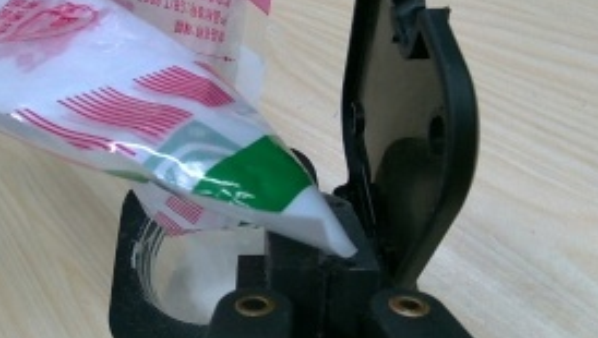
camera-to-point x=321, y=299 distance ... 8.1 cm
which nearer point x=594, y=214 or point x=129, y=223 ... point x=129, y=223
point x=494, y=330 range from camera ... 20.6 cm
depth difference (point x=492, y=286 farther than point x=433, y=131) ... 14.7 cm
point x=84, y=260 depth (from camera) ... 25.9 cm
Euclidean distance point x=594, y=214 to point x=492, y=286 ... 6.1 cm
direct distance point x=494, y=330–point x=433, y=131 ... 16.8 cm
